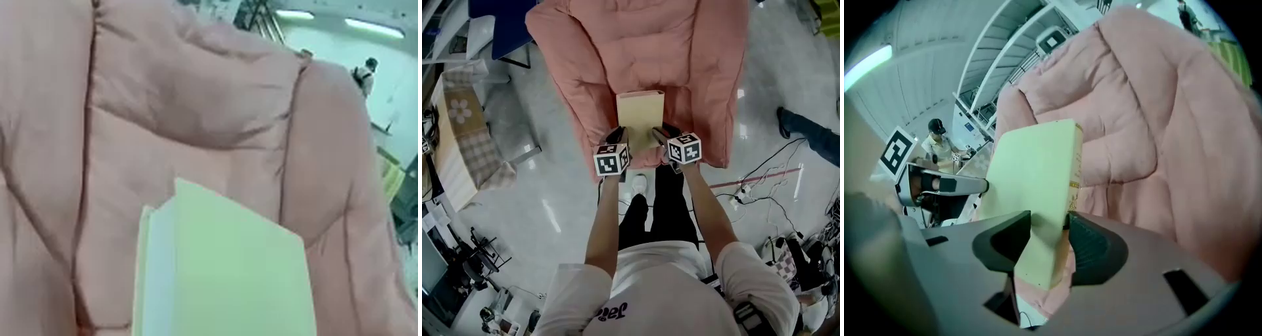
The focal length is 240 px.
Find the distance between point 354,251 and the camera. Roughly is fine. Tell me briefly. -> The camera sees point 354,251 at a depth of 34 centimeters.
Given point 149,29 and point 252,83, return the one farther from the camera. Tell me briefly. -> Out of point 149,29 and point 252,83, the one further from the camera is point 252,83.
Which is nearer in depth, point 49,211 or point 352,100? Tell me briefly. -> Of point 49,211 and point 352,100, nearest the camera position is point 49,211.
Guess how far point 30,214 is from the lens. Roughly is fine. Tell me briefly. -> The depth of point 30,214 is 20 centimeters.
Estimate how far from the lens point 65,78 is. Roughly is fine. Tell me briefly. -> The distance between the lens and point 65,78 is 24 centimeters.
